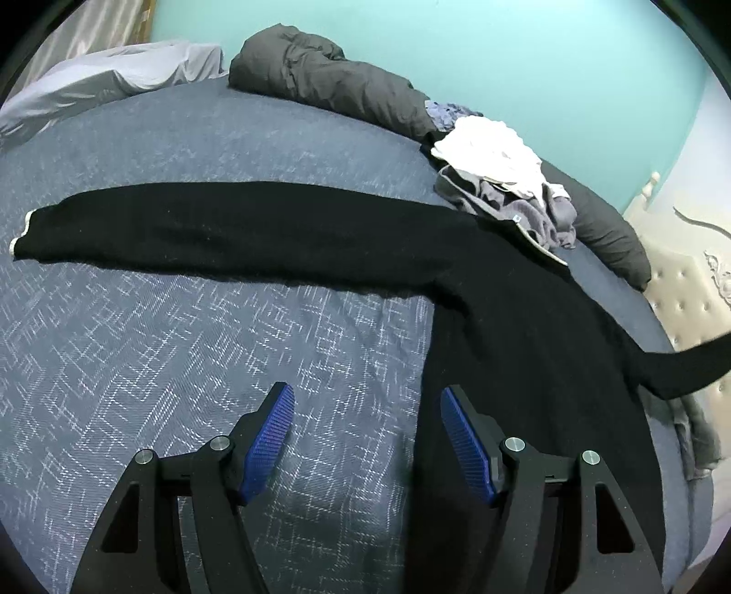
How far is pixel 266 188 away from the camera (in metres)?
0.235

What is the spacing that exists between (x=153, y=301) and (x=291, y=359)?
0.098 m

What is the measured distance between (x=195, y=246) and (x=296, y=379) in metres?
0.116

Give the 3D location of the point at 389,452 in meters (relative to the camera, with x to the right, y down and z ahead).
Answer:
(0.013, 0.083, 0.152)

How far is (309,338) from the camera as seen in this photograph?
0.175 metres

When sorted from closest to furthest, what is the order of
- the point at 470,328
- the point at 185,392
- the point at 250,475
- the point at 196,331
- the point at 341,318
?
the point at 250,475
the point at 185,392
the point at 196,331
the point at 341,318
the point at 470,328

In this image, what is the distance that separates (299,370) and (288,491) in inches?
2.77

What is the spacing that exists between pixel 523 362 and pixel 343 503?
0.640 ft

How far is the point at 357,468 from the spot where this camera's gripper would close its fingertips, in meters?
0.051

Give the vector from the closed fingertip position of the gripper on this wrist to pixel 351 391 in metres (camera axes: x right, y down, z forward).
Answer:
(-0.009, 0.013, 0.034)

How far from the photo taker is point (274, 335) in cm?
16.7

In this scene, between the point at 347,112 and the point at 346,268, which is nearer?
the point at 346,268

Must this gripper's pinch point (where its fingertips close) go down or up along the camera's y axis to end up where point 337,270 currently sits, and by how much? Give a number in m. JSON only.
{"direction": "up", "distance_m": 0.065}

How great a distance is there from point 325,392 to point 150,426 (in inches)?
4.00

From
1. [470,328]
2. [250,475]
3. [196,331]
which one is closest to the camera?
[250,475]

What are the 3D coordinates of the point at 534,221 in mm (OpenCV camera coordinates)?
(327, -176, 459)

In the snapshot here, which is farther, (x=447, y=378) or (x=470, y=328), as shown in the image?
(x=470, y=328)

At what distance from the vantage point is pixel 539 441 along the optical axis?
0.175 m

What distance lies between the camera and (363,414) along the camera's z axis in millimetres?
159

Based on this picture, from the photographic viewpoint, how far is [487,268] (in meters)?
0.306

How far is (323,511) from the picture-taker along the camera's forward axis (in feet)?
0.370

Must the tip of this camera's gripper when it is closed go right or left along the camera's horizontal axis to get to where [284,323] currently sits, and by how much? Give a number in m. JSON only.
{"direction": "left", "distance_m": 0.052}

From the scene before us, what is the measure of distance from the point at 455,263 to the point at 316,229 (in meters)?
0.135

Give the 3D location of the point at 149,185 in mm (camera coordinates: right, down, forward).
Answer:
(-196, -114, 178)

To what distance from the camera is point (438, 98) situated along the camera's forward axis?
33.58 inches

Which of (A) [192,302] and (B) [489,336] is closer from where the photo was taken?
(A) [192,302]

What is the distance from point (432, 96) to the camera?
851 millimetres
